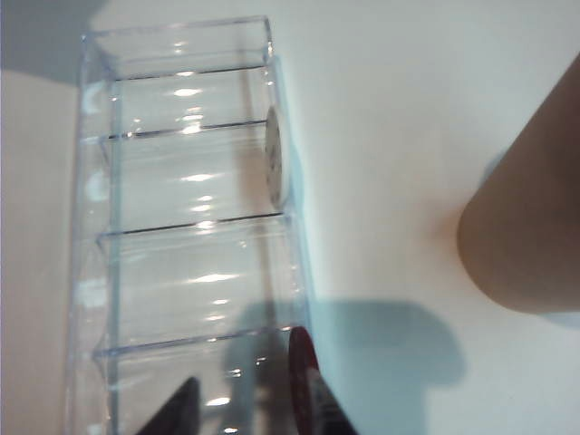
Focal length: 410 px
The depth of the spot at (x=142, y=18) is 19.8 centimetres.
The distance from the camera to the spot at (x=471, y=171) is 17.2 centimetres.
Measured from the camera, the farther of the spot at (x=282, y=181) and the spot at (x=372, y=283) is the spot at (x=372, y=283).
The spot at (x=458, y=380) sits 14.5 centimetres from the camera.
The spot at (x=492, y=54) lies at roughly 19.2 centimetres from the camera.
The spot at (x=556, y=352) lies at roughly 14.8 centimetres from the camera.
Measured in 3D, the distance from the spot at (x=556, y=352) to the spot at (x=492, y=54) is 13.1 centimetres.
A straight line from the spot at (x=372, y=283) to the spot at (x=458, y=380) would be 4.4 centimetres long.
